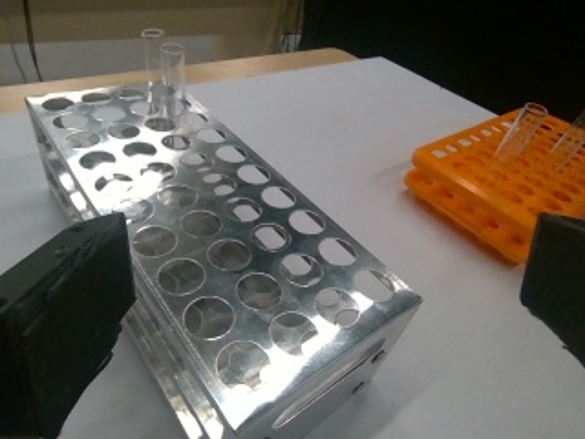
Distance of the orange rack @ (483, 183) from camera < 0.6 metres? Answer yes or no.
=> yes
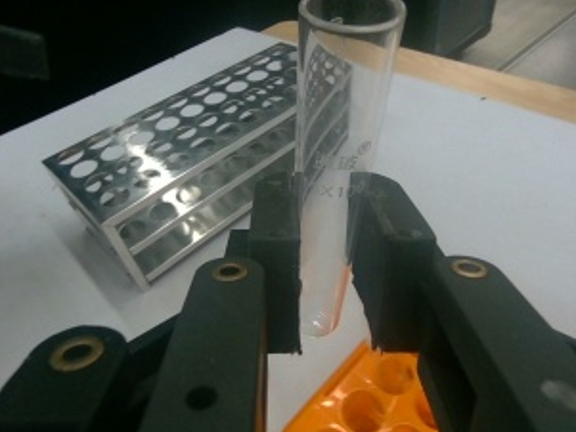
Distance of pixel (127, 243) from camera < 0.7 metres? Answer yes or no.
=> yes
